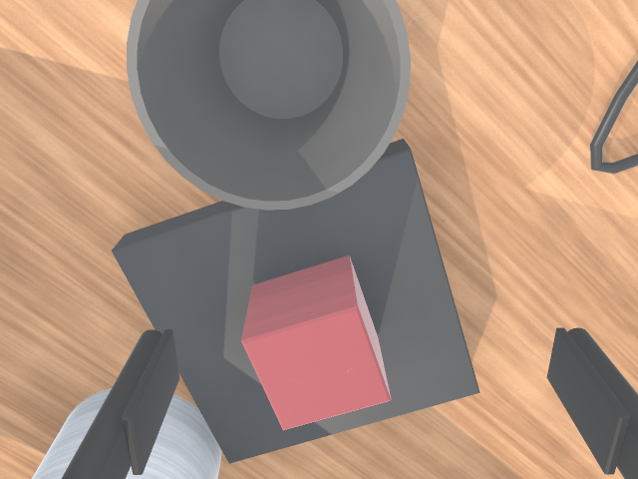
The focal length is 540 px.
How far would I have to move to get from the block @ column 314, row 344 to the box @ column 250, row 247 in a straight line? Approx. 58 mm
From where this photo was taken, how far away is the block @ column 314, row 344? Approx. 205 mm
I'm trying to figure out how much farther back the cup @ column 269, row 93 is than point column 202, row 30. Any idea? Approx. 32 mm
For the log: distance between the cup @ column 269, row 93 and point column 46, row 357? Approx. 185 mm
